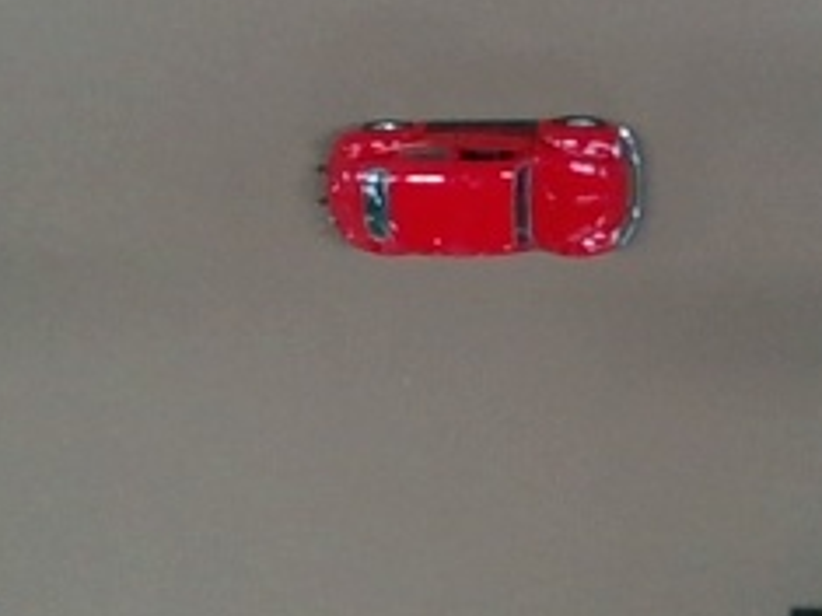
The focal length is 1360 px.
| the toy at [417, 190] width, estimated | 4.7 cm |
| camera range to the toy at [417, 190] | 46.4 cm |
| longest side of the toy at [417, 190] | 10.8 cm |
